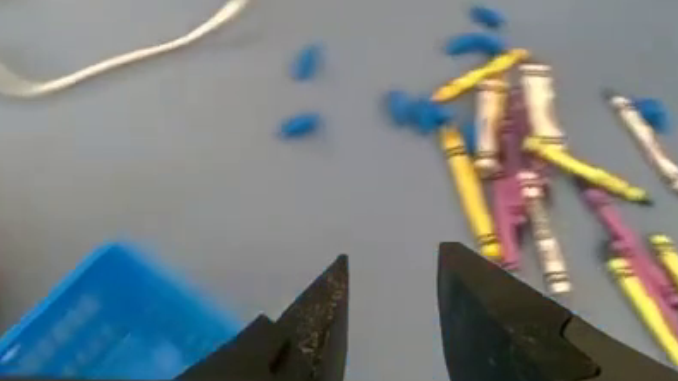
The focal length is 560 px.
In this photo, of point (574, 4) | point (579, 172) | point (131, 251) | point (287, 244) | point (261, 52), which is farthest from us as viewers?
point (574, 4)

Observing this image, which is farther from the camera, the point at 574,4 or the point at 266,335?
the point at 574,4

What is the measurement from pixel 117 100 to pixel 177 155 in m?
0.055

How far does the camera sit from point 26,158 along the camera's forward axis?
0.979 ft

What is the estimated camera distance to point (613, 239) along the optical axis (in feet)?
1.082

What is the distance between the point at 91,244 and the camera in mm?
279

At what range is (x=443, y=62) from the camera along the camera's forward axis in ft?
1.284

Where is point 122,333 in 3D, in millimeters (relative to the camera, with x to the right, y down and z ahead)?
(-99, 65, 253)

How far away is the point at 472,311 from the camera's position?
0.280ft

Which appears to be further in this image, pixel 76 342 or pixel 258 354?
pixel 76 342

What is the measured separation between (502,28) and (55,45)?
31.6 cm

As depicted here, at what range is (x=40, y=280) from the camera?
0.870 feet

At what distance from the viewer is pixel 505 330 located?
74mm

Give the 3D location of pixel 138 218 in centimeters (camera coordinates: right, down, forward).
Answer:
(-10.6, 1.5, 29.0)

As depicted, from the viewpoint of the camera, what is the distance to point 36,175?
0.294 m

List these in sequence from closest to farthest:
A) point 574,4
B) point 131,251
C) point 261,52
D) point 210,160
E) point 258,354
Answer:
point 258,354 < point 131,251 < point 210,160 < point 261,52 < point 574,4

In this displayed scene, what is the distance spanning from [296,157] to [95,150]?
113mm

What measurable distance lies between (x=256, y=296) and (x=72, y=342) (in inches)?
3.40

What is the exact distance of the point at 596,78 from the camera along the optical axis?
408 mm

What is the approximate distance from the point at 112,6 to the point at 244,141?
0.473ft

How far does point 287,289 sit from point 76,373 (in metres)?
0.102

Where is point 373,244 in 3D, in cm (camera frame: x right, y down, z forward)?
(1.8, 2.9, 30.5)

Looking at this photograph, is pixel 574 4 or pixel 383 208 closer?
pixel 383 208
